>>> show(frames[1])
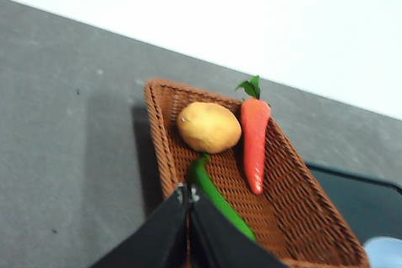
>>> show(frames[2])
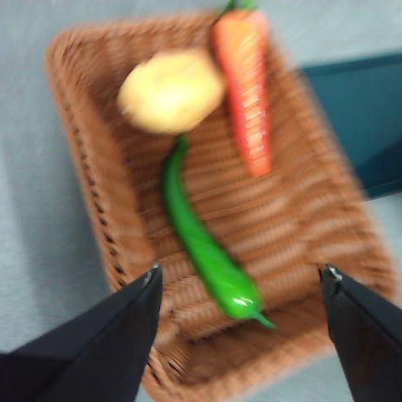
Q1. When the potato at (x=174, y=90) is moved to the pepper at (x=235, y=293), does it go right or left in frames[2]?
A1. Right

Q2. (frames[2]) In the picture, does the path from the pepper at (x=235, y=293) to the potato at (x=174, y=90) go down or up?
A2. Up

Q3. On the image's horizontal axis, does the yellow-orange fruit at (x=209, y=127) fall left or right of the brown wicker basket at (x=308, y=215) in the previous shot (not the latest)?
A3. Left

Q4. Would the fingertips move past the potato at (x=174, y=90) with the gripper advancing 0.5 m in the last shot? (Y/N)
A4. Y

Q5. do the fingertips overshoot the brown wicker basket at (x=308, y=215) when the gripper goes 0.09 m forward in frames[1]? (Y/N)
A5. N

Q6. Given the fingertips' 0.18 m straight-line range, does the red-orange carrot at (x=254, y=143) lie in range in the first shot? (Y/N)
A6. N

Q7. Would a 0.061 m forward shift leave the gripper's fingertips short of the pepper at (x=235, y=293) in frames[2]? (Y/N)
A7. Y

